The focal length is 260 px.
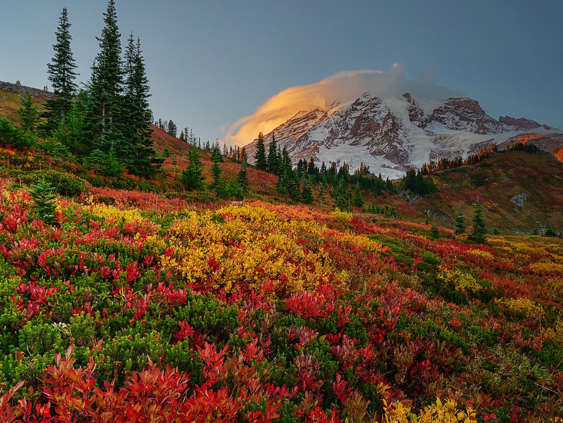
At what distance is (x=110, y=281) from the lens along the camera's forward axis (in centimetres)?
462

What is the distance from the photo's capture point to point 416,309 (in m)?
5.49

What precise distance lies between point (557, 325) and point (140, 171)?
970 inches

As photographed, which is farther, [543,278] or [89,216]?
[543,278]

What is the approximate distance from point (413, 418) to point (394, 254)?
848 centimetres

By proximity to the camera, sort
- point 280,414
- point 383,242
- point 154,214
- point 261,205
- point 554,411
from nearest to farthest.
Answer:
point 280,414, point 554,411, point 154,214, point 383,242, point 261,205

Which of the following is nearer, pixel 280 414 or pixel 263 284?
pixel 280 414

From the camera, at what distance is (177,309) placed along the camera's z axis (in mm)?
4155

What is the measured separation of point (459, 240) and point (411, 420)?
27.3m

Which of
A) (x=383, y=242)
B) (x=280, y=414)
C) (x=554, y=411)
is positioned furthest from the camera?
(x=383, y=242)

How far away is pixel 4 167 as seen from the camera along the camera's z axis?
40.0 feet

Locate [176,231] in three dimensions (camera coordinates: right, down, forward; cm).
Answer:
(-285, 55, 727)

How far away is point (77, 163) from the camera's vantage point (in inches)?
675

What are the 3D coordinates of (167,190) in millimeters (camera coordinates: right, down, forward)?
(-8184, -1511, 19271)

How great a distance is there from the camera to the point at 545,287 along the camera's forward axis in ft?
31.5

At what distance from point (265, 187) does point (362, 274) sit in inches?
1431

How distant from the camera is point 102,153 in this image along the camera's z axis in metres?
17.4

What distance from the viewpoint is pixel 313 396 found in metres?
2.81

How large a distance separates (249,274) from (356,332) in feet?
7.39

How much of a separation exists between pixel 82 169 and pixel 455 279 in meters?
20.1

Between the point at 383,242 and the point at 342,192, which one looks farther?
the point at 342,192

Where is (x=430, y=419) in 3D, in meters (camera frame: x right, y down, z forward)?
(1.39, 1.93, 2.28)

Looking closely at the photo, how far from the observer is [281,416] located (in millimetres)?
2403
